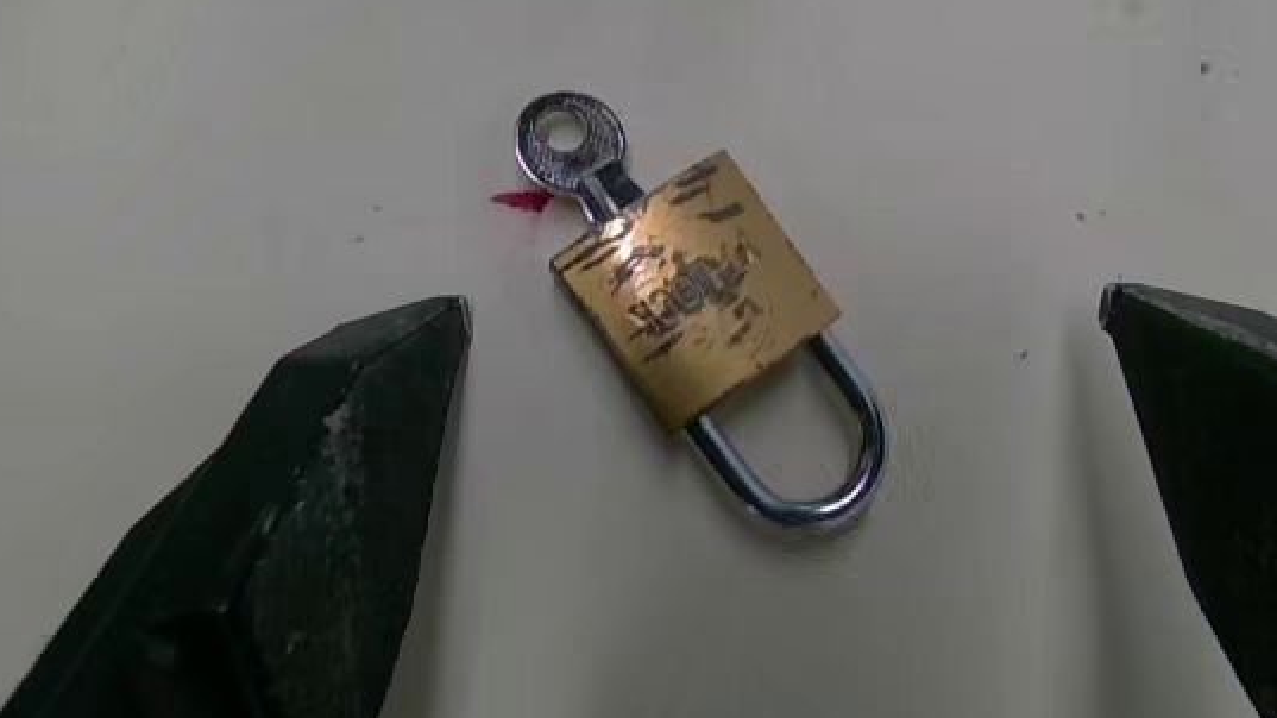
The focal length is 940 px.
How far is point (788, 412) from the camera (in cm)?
10.6
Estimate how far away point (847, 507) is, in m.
0.103
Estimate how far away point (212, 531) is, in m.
0.061
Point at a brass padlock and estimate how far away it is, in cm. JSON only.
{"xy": [688, 276], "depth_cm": 9.9}
